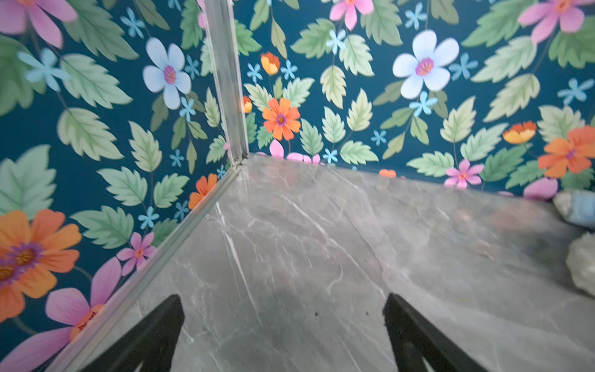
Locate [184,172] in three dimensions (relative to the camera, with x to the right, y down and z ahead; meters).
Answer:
(-0.183, -0.024, 0.369)

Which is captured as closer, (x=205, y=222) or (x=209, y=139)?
(x=205, y=222)

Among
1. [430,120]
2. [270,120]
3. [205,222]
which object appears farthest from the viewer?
[270,120]

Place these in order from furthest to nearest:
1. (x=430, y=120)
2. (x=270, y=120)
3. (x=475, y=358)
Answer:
(x=270, y=120) → (x=430, y=120) → (x=475, y=358)

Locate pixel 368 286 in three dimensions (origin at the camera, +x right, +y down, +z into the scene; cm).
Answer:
(9.6, 11.1, 24.8)

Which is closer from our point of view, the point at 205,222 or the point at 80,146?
the point at 80,146

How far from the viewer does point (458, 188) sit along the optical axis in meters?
0.387

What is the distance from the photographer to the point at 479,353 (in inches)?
7.76

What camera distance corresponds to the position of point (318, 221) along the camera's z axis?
0.328m

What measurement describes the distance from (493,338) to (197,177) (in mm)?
450

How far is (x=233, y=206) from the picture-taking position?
366 millimetres

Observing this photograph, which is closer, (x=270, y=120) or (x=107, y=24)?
(x=107, y=24)

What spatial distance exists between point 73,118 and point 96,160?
0.046 m

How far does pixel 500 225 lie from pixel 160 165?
1.748 ft

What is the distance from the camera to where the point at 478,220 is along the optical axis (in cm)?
32.5

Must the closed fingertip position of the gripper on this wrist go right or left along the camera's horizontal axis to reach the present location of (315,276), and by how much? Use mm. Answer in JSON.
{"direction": "right", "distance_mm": 34}

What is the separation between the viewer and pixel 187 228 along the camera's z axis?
33.3 cm

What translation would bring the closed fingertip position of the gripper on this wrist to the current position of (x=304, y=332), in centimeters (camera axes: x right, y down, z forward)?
(1.7, 8.9, 11.8)

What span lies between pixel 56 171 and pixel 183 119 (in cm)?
17.9

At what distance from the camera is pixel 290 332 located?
214mm

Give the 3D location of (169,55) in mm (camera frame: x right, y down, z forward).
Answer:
(-179, -186, 314)

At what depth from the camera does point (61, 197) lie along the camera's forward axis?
0.222 metres

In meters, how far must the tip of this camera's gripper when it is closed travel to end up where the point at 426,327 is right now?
0.054

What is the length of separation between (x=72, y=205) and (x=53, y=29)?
0.165 metres

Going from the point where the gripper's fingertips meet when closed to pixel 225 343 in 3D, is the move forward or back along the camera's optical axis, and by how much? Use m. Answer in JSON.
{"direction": "forward", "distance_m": 0.112}

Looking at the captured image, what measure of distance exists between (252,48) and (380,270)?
41.2 cm

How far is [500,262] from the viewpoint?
0.268 meters
